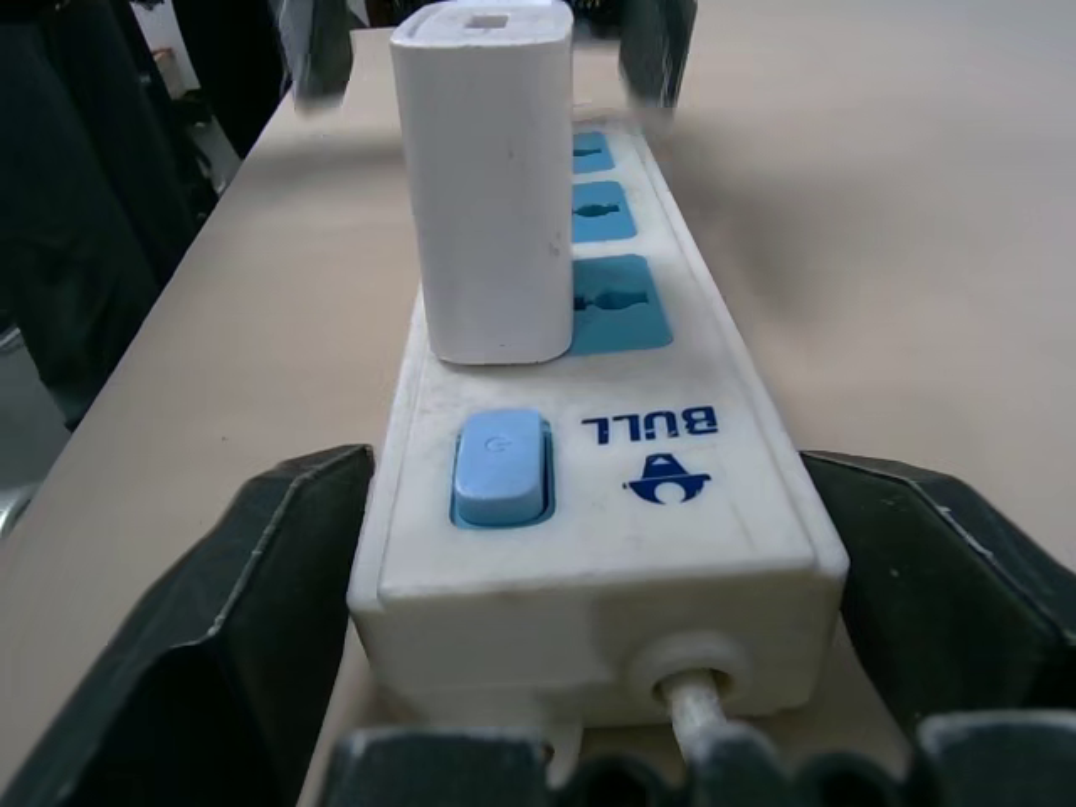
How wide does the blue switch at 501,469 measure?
0.011 m
